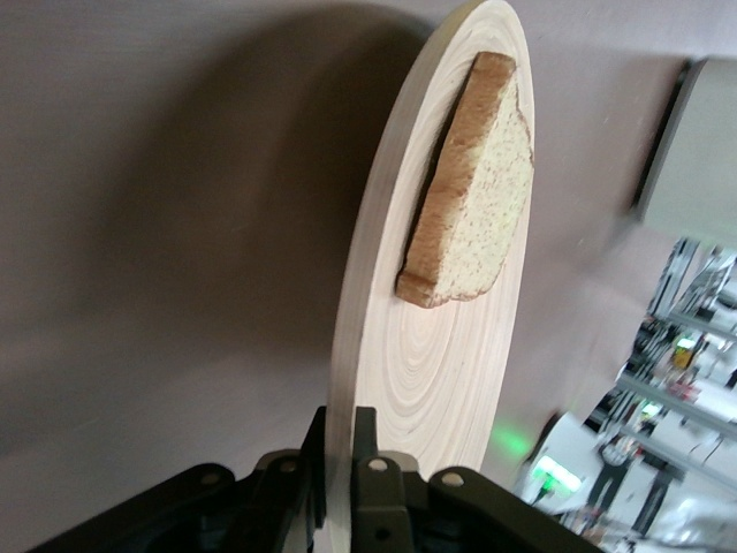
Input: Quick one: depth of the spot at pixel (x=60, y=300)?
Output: 0.145 meters
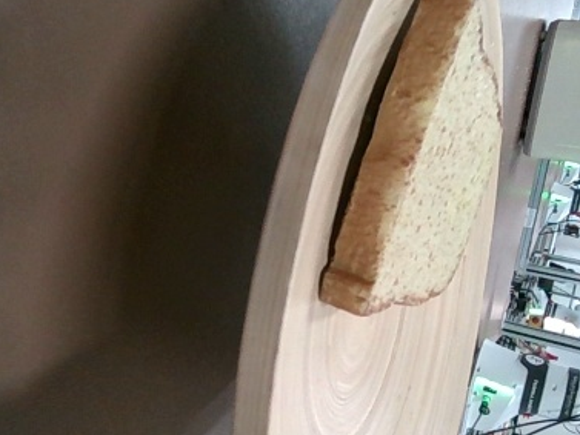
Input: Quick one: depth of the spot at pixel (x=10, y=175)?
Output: 0.137 meters
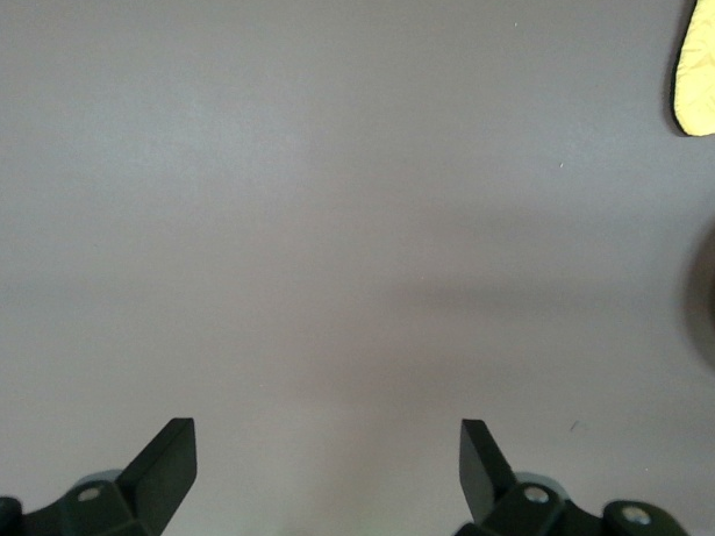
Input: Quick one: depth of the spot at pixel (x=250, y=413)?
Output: 0.651 meters
